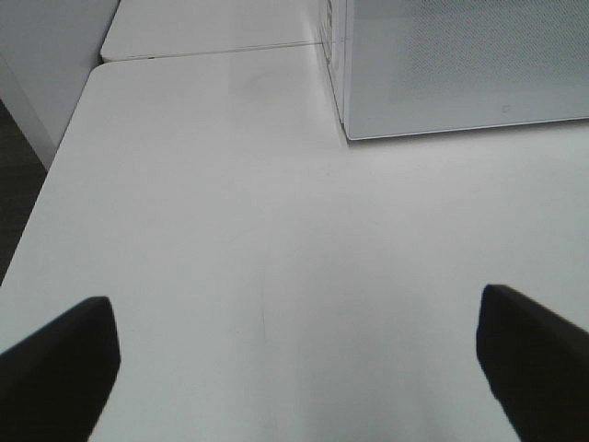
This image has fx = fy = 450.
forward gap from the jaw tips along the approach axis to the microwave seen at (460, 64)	38.4 cm.
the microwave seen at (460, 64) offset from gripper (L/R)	Right 17.8 cm.
